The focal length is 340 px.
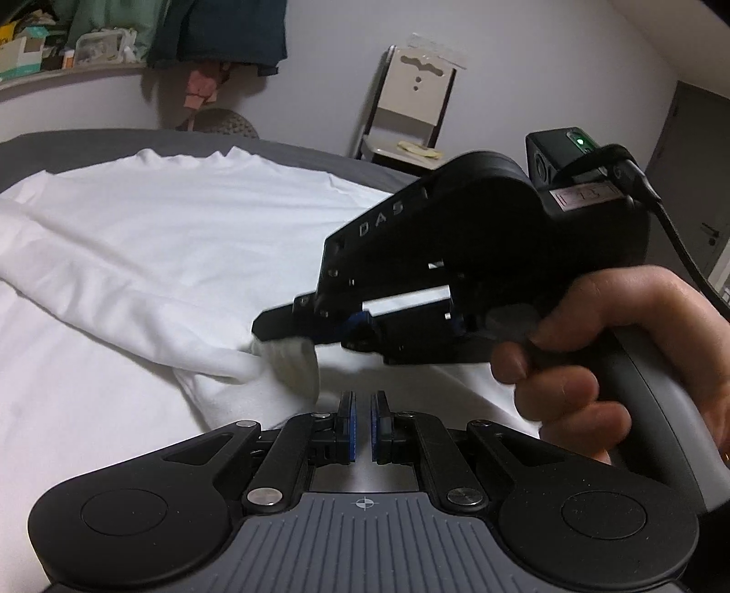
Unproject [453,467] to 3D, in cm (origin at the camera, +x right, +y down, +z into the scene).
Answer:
(2.1, 3.5, 7.4)

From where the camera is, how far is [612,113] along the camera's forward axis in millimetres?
1563

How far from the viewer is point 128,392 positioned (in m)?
0.15

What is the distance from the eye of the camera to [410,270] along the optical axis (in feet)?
0.48

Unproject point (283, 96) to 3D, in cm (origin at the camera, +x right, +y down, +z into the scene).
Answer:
(-41.4, -110.2, 141.0)

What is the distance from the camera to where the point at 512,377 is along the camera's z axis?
0.14 meters

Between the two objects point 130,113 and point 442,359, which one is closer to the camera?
point 442,359

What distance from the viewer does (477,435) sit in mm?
90

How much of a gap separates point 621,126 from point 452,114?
1.35 m

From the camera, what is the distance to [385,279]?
15.2 centimetres

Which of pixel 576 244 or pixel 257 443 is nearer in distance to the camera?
pixel 257 443

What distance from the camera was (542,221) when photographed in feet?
0.39

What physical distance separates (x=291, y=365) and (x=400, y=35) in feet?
5.96

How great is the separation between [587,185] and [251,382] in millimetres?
197

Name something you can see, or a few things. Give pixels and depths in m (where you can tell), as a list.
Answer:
- shelf (69, 73)
- folding chair (411, 105): 1.463 m
- grey bed (69, 142)

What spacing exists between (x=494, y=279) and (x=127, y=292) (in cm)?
23.3

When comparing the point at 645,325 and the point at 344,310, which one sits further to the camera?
the point at 344,310

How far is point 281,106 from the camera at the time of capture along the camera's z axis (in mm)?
1443
